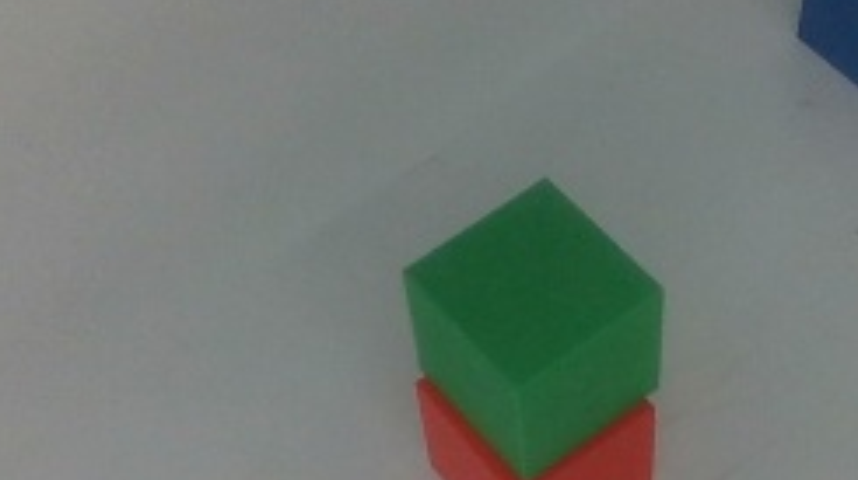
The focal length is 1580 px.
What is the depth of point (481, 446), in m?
0.441
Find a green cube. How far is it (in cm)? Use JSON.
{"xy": [537, 310], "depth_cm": 40.2}
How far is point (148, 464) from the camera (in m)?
0.525
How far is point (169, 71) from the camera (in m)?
0.629
